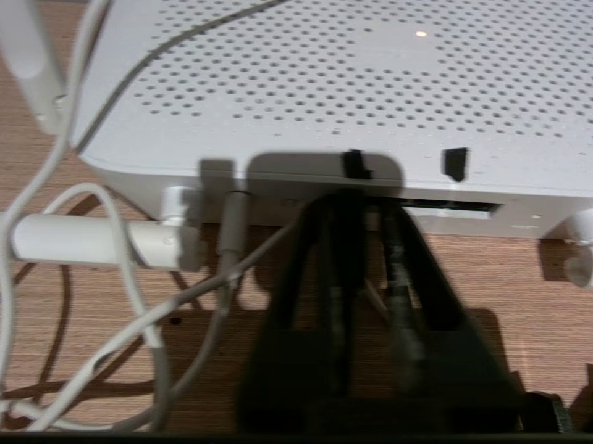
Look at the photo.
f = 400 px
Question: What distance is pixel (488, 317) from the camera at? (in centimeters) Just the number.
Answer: 13

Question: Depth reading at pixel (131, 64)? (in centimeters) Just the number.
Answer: 13

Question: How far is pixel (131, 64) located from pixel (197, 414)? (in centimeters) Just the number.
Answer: 11

